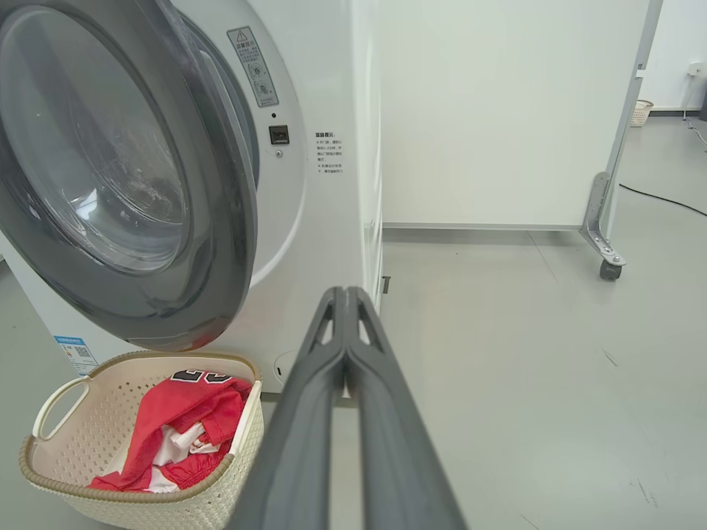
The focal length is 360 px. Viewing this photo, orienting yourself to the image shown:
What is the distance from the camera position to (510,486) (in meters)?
0.503

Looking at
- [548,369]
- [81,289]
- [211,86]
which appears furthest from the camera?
[548,369]

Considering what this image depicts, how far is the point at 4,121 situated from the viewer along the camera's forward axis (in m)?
0.411

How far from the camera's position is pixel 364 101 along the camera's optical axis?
0.392 m

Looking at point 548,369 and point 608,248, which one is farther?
point 608,248

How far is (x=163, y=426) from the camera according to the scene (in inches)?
18.54

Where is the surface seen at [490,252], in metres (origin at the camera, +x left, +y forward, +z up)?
(-0.392, 1.067, 0.036)

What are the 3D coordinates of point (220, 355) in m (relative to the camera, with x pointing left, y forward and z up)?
(0.204, 0.546, -0.140)

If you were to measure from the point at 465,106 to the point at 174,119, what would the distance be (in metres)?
0.797

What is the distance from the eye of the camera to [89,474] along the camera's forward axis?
18.90 inches

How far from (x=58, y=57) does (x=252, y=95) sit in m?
0.238

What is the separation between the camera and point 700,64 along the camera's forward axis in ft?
8.005

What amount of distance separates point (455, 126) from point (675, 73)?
2.684 metres

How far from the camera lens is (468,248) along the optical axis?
109.8 centimetres

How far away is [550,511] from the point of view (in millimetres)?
474

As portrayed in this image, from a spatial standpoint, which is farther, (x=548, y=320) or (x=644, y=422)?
(x=548, y=320)

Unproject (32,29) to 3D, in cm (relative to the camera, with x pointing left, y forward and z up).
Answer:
(34.8, 35.4, 25.8)

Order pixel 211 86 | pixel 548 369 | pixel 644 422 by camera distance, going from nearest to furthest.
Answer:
pixel 211 86, pixel 644 422, pixel 548 369

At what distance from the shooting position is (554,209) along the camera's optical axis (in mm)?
1012

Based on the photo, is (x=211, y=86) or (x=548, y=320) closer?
(x=211, y=86)

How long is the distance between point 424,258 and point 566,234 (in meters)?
0.458

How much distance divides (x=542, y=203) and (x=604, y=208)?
0.520 ft

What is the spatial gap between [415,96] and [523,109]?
0.255 meters
